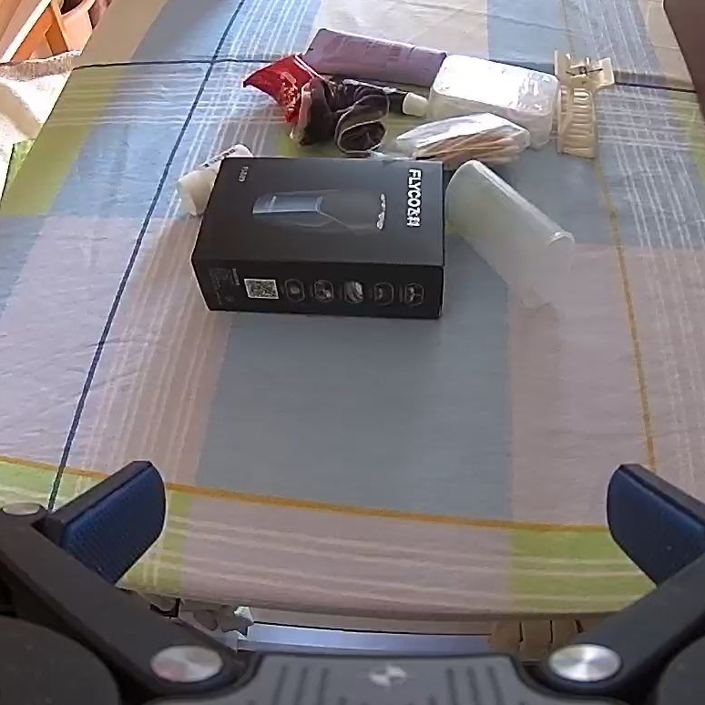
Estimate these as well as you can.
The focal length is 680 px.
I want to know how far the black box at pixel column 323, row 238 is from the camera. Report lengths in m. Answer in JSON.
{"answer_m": 0.339}
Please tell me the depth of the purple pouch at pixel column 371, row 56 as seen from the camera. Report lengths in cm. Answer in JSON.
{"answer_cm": 48.7}
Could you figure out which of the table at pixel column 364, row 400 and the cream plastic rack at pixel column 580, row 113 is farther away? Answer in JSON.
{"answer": "cream plastic rack"}
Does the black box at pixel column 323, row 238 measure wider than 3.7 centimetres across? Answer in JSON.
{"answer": true}
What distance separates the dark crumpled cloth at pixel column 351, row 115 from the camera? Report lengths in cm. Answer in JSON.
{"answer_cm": 41.1}
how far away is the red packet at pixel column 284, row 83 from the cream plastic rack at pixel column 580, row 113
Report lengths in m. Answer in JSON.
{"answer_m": 0.203}
